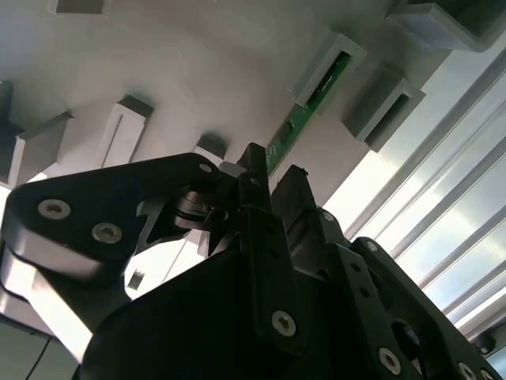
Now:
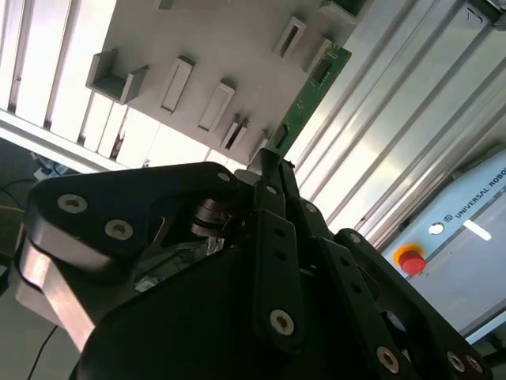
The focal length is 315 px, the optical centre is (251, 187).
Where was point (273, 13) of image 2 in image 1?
[296, 22]
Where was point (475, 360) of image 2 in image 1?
on the gripper
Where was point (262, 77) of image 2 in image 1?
[273, 133]
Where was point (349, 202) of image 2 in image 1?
hidden
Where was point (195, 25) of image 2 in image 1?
[149, 42]
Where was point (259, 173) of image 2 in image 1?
moved
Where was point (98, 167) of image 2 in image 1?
hidden
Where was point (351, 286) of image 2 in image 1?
on the gripper
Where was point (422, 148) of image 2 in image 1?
out of view
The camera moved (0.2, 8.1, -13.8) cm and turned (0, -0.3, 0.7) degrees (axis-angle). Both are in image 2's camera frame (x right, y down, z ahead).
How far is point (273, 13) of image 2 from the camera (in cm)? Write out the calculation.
In image 1: (296, 22)
Lens distortion: small
With the camera's turn undone = (296, 22) rotated by (0, 0.3, -0.7) degrees = (296, 21)
Disparity in x = 296 - 273 = 23 px
Pixels from centre = 296 - 251 = 45 px
Depth = (focal length · move right - pixels from centre · move ahead) / disparity = (315 · 0.2 - 45 · (-13.8)) / 23 = (63 - (-621)) / 23 = 684 / 23 = 29.7 cm
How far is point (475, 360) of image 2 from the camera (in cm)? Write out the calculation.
In image 1: it moves with the camera, so can't triangulate
Depth by eye ≈ 8.6 cm
